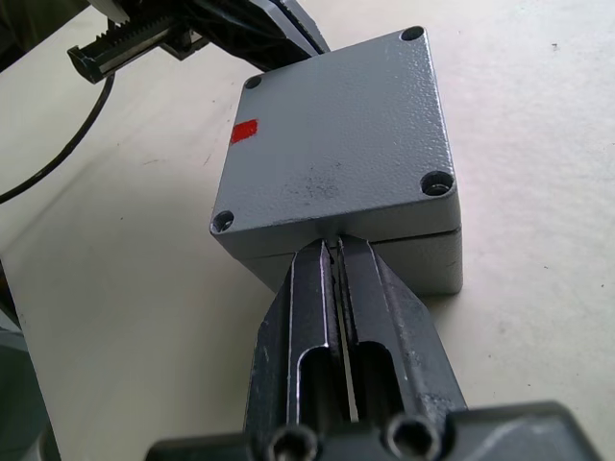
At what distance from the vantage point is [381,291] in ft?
0.252

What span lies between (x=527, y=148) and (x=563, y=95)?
0.036 meters

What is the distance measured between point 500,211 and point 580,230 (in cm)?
2.7

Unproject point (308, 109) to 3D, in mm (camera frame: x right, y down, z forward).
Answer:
(0, -38, 121)

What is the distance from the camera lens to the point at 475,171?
16.0cm

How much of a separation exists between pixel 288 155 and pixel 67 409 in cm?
16.1

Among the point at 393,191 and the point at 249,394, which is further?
the point at 393,191

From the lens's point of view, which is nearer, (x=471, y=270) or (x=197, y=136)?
(x=471, y=270)

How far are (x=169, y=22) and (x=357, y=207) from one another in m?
0.128

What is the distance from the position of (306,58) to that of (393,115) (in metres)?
0.061

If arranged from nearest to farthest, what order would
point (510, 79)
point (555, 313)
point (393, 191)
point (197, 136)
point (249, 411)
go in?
1. point (249, 411)
2. point (393, 191)
3. point (555, 313)
4. point (510, 79)
5. point (197, 136)

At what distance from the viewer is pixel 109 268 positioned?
218mm

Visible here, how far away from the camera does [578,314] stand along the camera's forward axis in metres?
0.120

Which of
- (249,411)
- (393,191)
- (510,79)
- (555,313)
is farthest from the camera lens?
(510,79)

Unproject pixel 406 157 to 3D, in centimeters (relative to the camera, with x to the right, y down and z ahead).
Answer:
(2.5, -1.8, 9.3)

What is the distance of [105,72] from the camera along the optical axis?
0.500 feet

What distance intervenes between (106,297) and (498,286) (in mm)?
192

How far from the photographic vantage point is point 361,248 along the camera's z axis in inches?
3.69

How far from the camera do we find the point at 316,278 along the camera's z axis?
8.8 centimetres

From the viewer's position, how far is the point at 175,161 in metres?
0.252

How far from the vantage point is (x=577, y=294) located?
123 mm

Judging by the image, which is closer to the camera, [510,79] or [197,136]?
[510,79]

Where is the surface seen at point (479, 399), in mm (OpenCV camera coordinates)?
(53, 52, 116)
